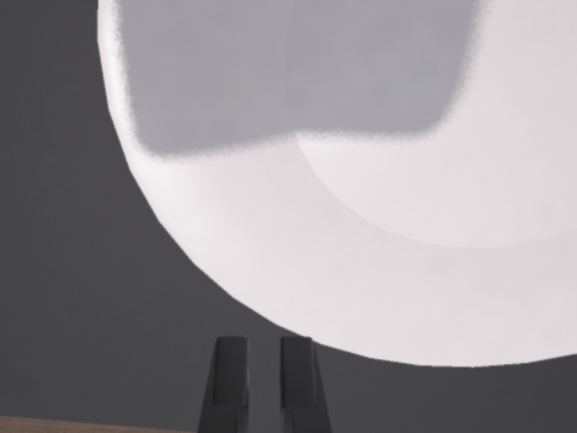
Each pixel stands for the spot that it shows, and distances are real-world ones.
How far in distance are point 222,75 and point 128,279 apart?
10.3 centimetres

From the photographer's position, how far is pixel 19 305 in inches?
9.63

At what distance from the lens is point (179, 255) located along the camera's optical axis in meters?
0.228

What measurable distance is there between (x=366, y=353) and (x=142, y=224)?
0.102m

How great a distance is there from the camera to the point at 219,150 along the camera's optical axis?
0.614 feet

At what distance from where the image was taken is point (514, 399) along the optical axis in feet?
0.924

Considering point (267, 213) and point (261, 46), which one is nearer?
point (261, 46)

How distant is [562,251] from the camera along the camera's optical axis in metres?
0.219

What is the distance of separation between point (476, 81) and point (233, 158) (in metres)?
0.079

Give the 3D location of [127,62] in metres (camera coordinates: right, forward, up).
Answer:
(-0.046, 0.164, 0.044)

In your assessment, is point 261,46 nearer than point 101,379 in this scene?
Yes

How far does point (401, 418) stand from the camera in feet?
0.956

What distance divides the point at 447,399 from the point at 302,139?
16.0 cm

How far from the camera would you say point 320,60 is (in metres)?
0.177

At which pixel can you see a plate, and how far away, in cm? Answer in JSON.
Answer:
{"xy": [405, 162], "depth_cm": 19.9}

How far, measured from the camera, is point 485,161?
7.82 inches

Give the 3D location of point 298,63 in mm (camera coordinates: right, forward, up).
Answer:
(3, 178, 46)
